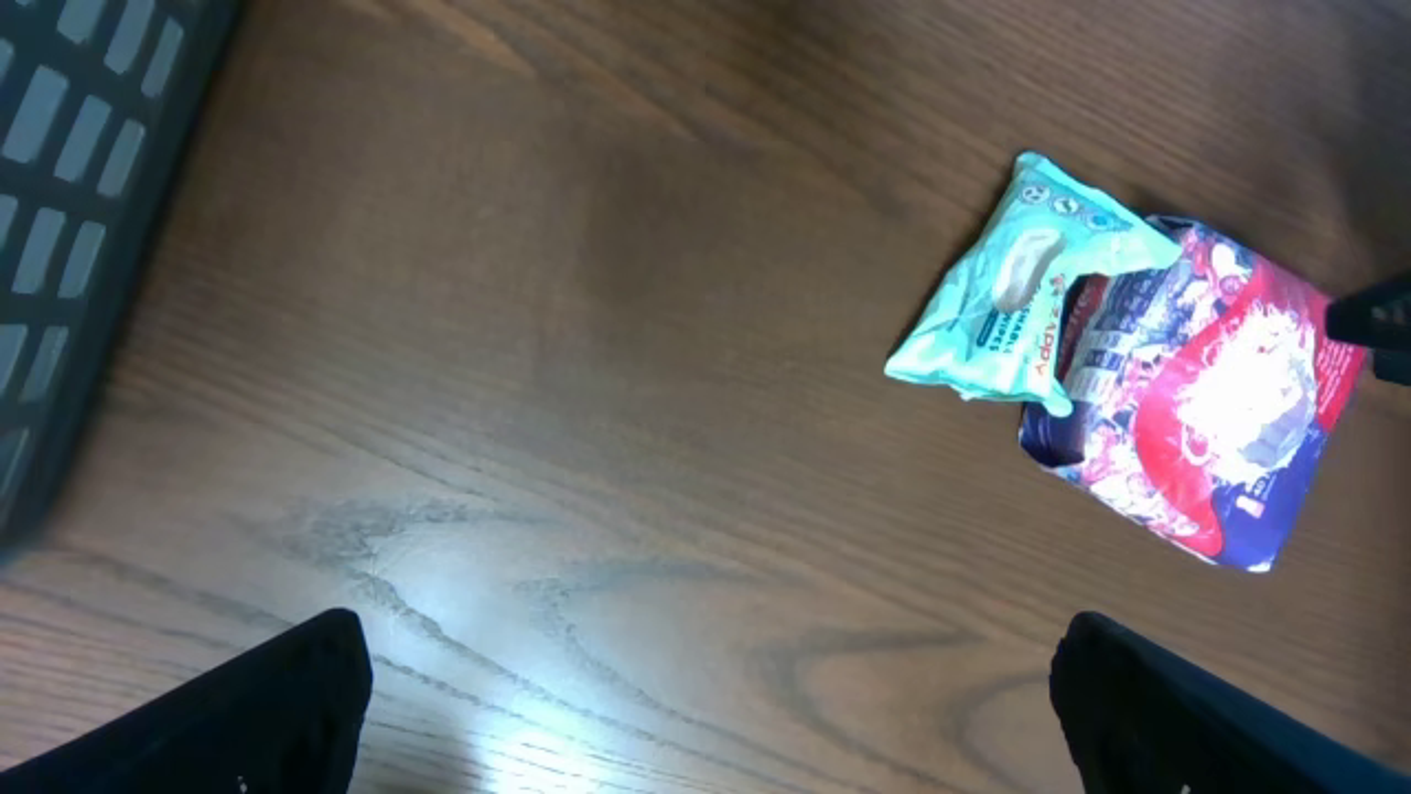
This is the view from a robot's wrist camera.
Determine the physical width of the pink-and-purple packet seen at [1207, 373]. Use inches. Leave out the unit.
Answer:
5.2
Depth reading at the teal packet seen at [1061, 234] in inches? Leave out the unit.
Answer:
12.5
